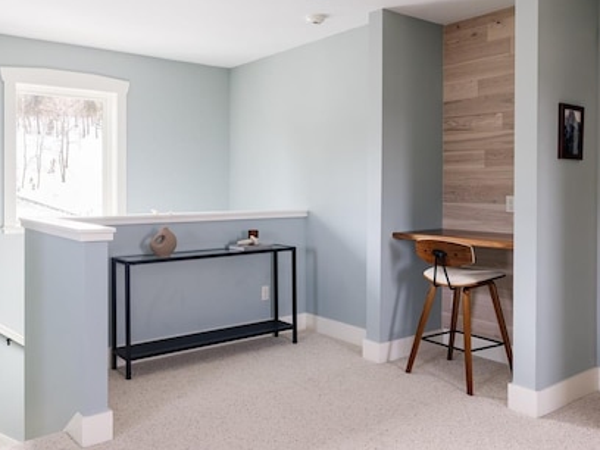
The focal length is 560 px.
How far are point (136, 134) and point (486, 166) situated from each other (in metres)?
2.93

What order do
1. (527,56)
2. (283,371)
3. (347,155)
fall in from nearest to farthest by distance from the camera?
(527,56) → (283,371) → (347,155)

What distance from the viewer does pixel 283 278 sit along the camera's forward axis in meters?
4.60

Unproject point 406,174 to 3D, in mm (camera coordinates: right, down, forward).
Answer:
(735, -359, 4027)

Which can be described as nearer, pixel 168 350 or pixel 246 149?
pixel 168 350

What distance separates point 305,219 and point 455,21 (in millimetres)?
1877

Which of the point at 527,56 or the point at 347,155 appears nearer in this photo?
the point at 527,56

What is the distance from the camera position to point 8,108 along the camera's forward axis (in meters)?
4.16

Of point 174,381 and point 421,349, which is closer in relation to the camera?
point 174,381

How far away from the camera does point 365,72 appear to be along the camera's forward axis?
4225 millimetres

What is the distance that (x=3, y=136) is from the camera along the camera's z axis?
4.14m

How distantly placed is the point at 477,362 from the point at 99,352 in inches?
102

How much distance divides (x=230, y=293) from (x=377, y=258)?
1140mm

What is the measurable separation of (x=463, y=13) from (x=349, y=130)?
1117mm

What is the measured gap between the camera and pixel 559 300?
3246 millimetres

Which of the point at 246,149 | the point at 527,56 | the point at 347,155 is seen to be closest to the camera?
the point at 527,56

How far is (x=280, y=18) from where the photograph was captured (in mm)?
3936

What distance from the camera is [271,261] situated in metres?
4.51

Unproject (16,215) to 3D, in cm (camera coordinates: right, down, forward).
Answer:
(-226, -7, 425)

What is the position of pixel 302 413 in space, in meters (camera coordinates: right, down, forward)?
(0.00, 1.00, 3.04)

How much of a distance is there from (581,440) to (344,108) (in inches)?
104

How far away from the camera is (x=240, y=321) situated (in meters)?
4.34

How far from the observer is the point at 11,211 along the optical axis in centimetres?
419
